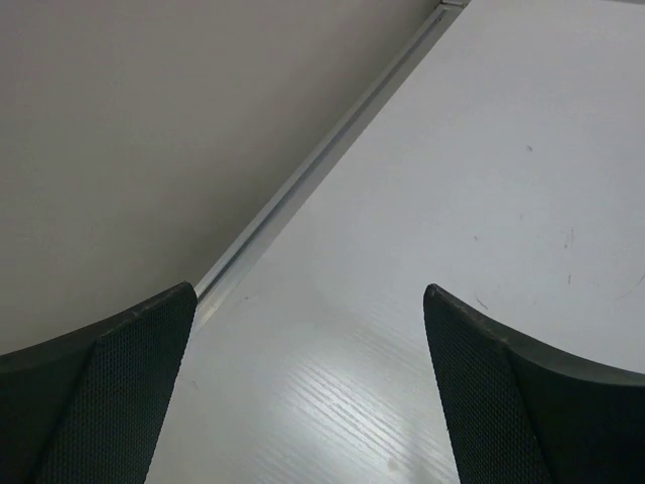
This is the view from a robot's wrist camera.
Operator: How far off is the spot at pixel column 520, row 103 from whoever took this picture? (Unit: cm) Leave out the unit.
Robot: 39.4
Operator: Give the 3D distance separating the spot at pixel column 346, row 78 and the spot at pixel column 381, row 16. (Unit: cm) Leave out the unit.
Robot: 9.8
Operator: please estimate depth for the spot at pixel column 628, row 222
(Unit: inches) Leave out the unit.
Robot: 12.0
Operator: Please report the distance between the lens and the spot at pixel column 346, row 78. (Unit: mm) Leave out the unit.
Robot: 476
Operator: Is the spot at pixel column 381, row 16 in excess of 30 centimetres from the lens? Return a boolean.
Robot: True
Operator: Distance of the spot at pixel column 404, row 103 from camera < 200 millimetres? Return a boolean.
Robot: False
